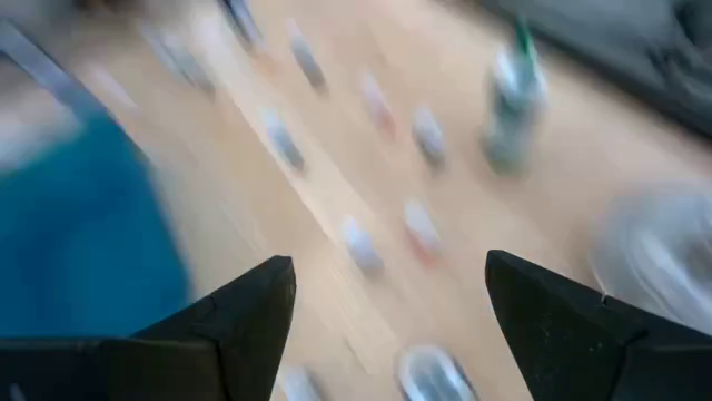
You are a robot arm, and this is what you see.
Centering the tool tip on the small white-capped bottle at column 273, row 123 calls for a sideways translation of four inches left.
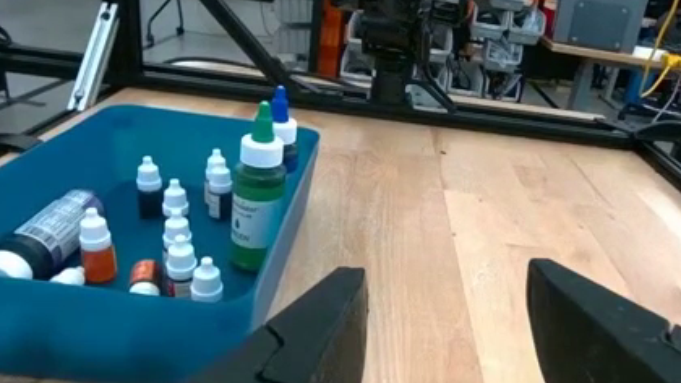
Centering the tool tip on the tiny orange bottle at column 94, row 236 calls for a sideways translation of eight inches left.
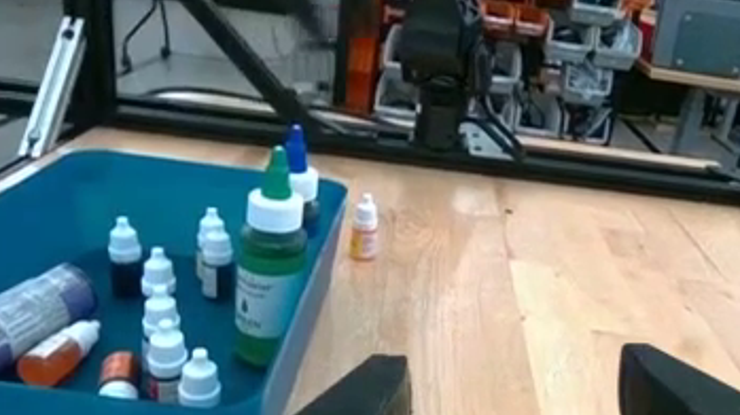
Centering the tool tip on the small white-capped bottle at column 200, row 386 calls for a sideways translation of five inches left.
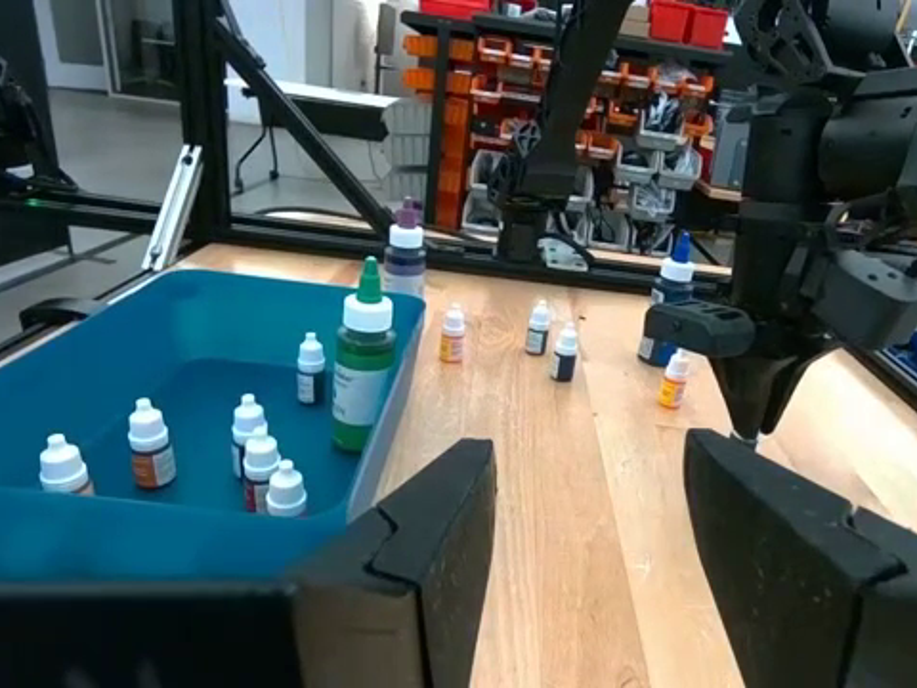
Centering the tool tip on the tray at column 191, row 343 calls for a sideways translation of ten inches left.
